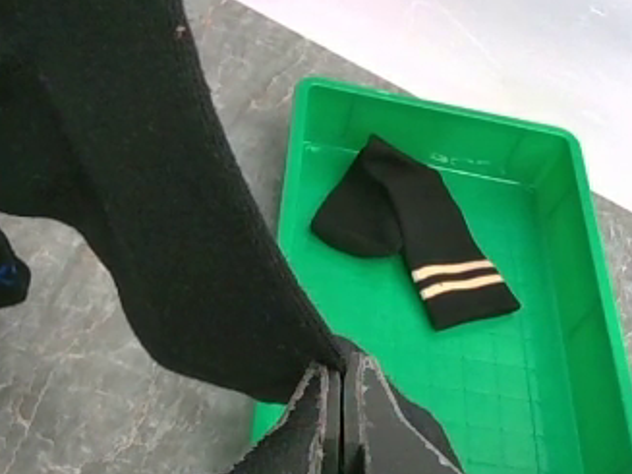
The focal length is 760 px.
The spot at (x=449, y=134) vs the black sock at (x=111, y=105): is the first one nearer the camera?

Nope

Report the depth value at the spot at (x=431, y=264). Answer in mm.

The depth is 585 mm.

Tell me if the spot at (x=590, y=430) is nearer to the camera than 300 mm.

Nope

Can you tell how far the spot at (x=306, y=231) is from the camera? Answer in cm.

I'd say 59.6 cm.

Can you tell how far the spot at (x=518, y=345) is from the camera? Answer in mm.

I'd say 565 mm.

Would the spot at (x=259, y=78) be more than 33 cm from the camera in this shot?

Yep

